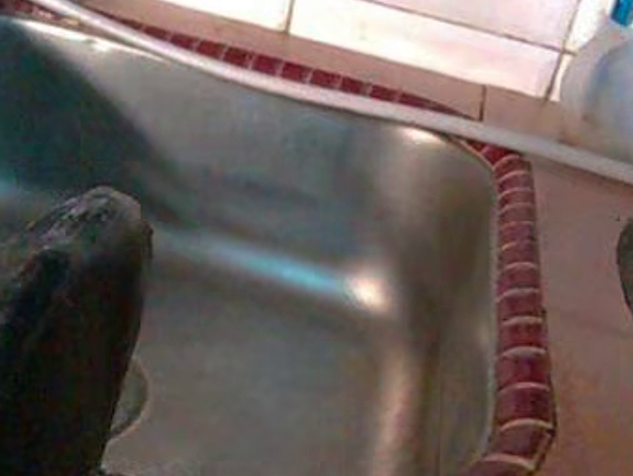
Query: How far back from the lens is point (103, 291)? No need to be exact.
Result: approximately 0.08 metres
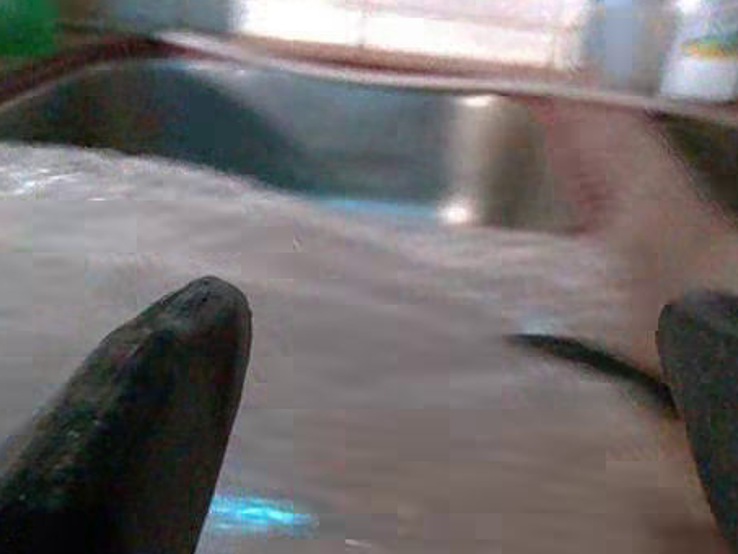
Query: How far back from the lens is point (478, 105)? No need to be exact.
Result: approximately 0.58 metres
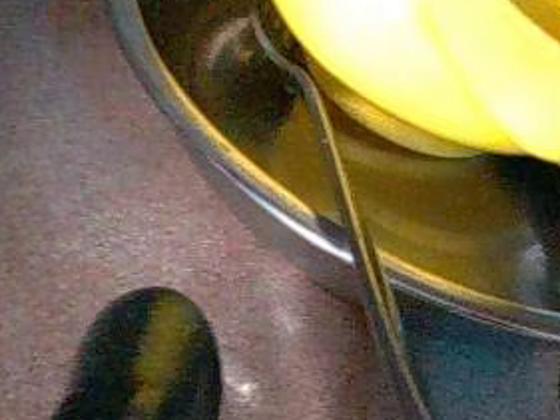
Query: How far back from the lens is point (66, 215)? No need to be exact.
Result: approximately 0.16 metres
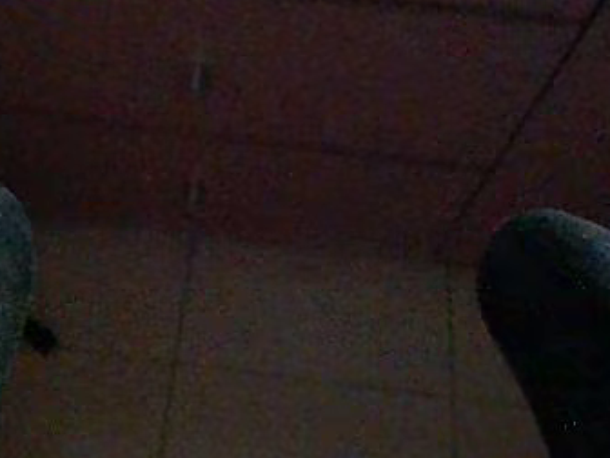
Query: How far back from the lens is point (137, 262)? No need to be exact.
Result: approximately 0.82 metres
